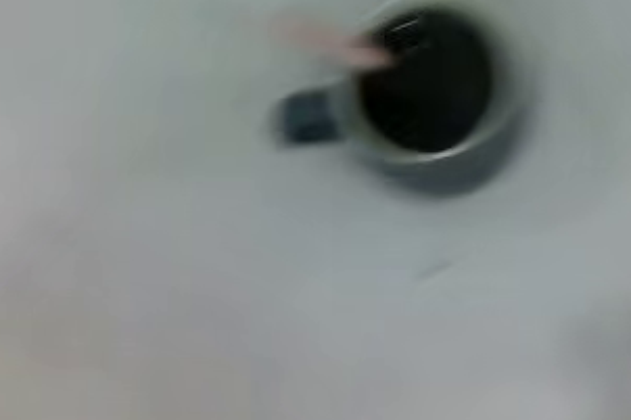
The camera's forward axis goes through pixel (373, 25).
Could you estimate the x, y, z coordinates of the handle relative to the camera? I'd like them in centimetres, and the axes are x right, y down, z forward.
(-3.6, 4.8, 65.2)
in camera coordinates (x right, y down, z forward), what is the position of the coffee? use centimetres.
(2.3, 3.7, 60.4)
